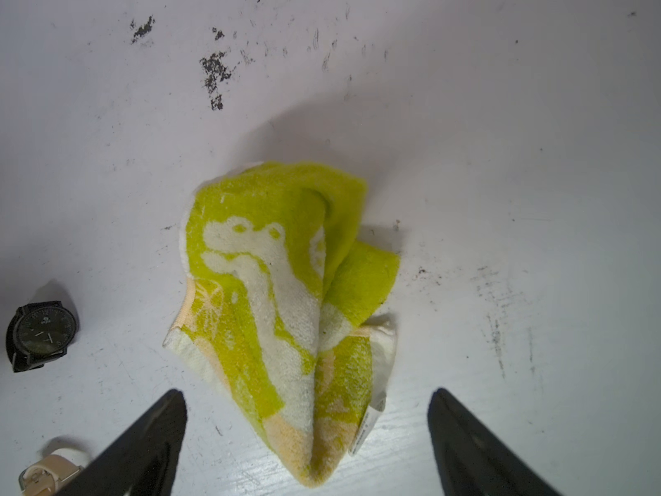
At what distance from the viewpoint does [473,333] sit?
7.63 inches

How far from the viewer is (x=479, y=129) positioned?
0.197m

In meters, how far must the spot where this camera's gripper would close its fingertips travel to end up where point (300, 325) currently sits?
0.047

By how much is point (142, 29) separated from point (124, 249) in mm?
192

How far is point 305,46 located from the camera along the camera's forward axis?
21.7 centimetres

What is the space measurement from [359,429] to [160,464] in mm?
123

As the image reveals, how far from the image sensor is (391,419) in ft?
0.656

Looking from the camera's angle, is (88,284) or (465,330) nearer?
(465,330)

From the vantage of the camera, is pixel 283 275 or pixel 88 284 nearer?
pixel 283 275

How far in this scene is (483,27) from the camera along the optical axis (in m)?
0.198

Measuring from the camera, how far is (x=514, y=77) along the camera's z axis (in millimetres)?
194

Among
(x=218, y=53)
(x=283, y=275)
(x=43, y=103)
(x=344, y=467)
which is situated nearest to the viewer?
(x=283, y=275)

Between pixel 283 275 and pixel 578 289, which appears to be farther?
pixel 578 289

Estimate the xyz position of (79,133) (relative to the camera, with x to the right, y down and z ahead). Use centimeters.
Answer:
(-24.6, -10.4, 24.9)

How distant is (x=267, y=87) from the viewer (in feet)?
0.724

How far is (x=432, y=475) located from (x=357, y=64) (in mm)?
276

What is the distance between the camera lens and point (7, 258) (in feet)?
0.849

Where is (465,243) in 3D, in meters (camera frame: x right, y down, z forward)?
(0.089, -0.003, 0.196)

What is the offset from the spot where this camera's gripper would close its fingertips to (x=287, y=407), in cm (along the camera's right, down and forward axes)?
(-1.5, 2.6, 4.6)

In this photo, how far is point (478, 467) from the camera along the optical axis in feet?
0.241

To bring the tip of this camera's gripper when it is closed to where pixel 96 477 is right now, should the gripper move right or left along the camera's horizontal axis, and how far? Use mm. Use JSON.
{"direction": "left", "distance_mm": 43}

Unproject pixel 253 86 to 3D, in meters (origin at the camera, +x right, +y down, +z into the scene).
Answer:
(-0.064, -0.124, 0.223)

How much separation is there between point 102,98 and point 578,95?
381mm

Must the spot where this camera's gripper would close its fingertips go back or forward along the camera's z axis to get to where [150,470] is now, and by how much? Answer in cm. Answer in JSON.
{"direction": "back", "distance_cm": 2.2}

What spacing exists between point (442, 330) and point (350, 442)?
89mm

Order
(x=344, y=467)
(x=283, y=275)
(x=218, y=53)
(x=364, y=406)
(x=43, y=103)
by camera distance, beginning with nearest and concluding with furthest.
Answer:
1. (x=283, y=275)
2. (x=364, y=406)
3. (x=344, y=467)
4. (x=218, y=53)
5. (x=43, y=103)

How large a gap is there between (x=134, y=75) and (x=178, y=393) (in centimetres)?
28.0
